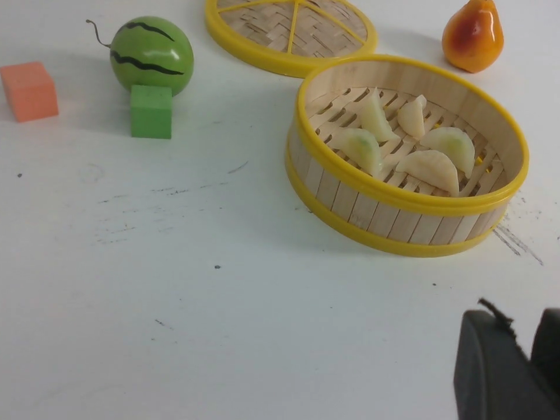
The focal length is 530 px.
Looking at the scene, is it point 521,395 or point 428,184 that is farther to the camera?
point 428,184

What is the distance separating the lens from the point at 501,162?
0.49 m

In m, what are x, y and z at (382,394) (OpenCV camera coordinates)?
(0.071, 0.128, 0.362)

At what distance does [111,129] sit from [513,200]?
0.42 m

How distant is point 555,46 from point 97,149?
0.81 meters

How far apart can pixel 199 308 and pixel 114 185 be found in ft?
0.46

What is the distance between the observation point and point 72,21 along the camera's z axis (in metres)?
0.63

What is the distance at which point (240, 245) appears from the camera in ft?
1.41

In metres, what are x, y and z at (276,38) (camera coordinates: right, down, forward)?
(-0.004, -0.206, 0.639)

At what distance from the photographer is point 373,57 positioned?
21.80 inches

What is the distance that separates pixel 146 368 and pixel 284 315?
103 mm

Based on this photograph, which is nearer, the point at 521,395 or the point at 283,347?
the point at 521,395

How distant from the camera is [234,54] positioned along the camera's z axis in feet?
2.08

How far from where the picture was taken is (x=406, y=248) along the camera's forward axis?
44.7cm

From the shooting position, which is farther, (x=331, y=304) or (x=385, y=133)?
(x=385, y=133)

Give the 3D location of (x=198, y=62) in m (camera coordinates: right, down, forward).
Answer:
(-0.095, -0.172, 0.622)

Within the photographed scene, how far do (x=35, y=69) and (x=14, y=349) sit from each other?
25.5 cm

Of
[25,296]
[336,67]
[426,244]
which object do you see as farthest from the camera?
[336,67]

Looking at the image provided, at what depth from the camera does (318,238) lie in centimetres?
45.2

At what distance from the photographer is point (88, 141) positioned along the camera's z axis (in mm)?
485

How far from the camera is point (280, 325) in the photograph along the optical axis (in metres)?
0.38

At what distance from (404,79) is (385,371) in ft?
1.06

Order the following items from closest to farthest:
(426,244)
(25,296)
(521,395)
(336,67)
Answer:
1. (521,395)
2. (25,296)
3. (426,244)
4. (336,67)
